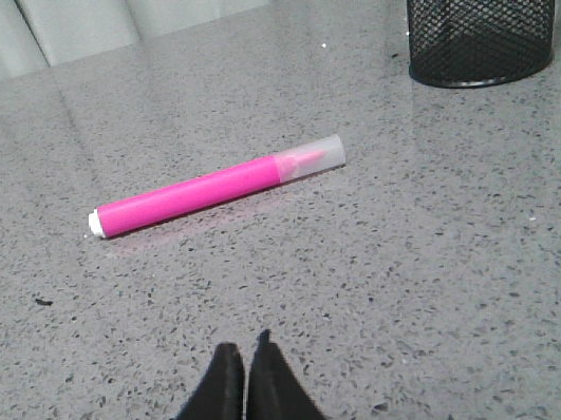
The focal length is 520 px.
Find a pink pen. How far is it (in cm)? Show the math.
Location: (120, 216)
Edge pixels: (89, 226), (342, 149)
Apparent size = √((342 - 89)² + (226 - 149)²) = 264 px
Physical size ≈ 13.2 cm
Distance from the camera = focal length × physical size / apparent size = 520 × 13.2 / 264 = 26.0 cm
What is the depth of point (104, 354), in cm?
19.7
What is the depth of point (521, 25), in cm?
28.6
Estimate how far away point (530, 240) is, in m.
0.19
